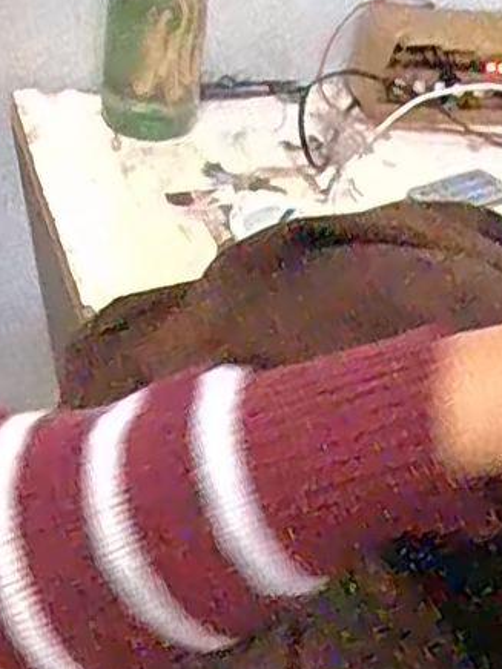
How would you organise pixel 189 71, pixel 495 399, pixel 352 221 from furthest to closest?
pixel 189 71
pixel 352 221
pixel 495 399

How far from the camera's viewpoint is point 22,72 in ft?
2.328

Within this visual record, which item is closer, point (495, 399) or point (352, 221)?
point (495, 399)

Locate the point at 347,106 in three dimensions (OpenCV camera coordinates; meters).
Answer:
(0.082, -0.193, 0.785)

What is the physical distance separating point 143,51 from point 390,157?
0.702 feet

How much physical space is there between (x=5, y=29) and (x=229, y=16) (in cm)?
20.6

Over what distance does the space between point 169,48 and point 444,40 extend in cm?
24.9

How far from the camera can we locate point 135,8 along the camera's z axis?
67.3 cm

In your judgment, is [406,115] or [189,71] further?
[406,115]

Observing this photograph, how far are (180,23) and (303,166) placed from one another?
0.137 meters

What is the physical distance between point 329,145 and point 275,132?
0.144ft

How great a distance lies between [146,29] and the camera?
26.21 inches

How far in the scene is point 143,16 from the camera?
0.668 metres

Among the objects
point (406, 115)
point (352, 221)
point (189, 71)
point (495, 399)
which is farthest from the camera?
point (406, 115)

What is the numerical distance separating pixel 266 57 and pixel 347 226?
1.149 ft

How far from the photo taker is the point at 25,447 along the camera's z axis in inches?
10.38

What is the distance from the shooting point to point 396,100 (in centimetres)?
76.5

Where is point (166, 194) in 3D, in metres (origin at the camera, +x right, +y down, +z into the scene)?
(-0.059, -0.099, 0.650)

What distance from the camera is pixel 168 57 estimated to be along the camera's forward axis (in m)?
0.652

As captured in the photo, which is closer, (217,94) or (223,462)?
(223,462)

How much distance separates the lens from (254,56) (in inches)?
32.35

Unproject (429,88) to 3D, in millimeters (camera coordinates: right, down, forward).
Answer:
(147, -204, 770)

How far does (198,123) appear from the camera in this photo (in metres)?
0.723
